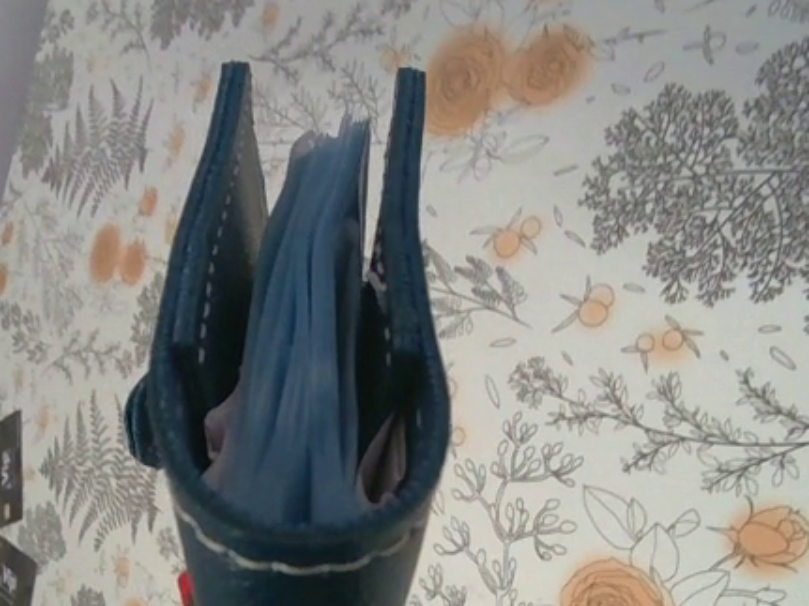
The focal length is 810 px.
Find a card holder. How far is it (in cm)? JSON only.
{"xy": [288, 413], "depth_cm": 6.2}
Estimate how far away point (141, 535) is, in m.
0.474
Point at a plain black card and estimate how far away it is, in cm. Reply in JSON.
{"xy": [6, 432], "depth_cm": 63.1}
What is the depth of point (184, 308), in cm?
6.4
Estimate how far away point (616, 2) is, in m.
0.287
